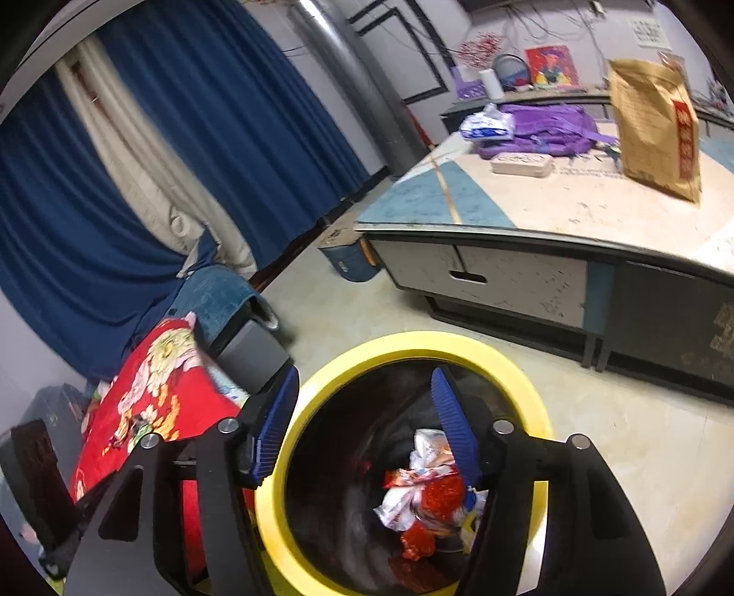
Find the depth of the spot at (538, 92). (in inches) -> Around 38.9 in.
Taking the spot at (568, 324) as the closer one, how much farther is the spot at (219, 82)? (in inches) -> Around 31.3 in.
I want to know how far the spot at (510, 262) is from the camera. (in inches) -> Around 19.4 in.
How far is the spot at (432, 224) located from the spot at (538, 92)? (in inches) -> Around 52.3 in.
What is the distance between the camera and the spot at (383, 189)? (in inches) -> Around 84.7 in.
